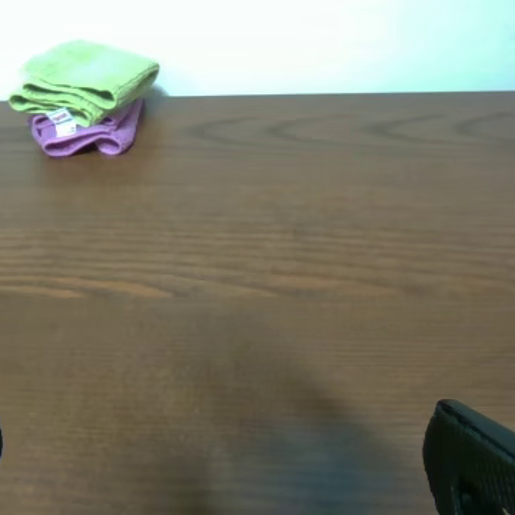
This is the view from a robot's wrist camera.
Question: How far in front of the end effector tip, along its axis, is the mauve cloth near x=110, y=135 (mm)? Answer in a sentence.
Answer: The mauve cloth near x=110, y=135 lies ahead of the gripper tips, along the gripper axis, by 397 millimeters.

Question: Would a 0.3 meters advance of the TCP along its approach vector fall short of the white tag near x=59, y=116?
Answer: yes

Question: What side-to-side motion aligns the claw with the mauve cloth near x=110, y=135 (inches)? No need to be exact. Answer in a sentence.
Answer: The off-center distance of the mauve cloth near x=110, y=135 from the gripper centerline is 4 inches left.

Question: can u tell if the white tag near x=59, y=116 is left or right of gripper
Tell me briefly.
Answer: The white tag near x=59, y=116 lies to the gripper's left.

